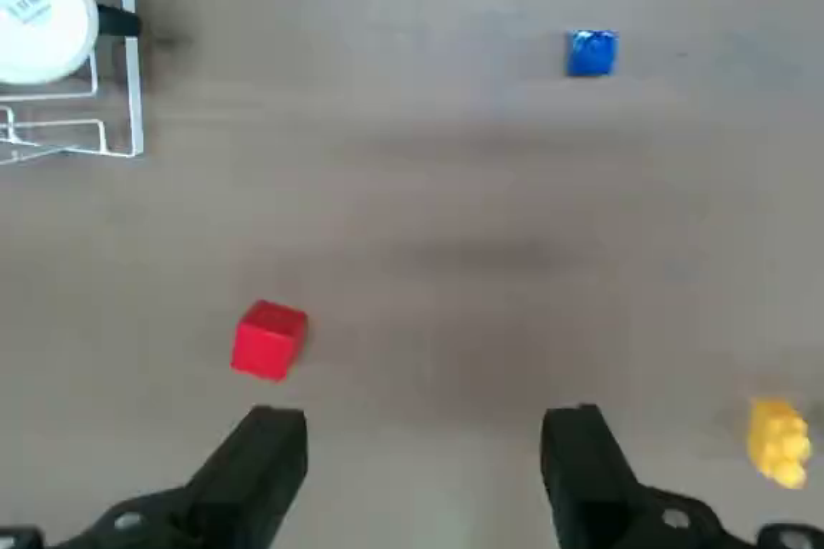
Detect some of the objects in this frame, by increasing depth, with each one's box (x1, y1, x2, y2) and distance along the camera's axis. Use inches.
- blue cube: [567, 30, 618, 77]; 16.3 in
- red cube: [232, 300, 308, 381]; 18.9 in

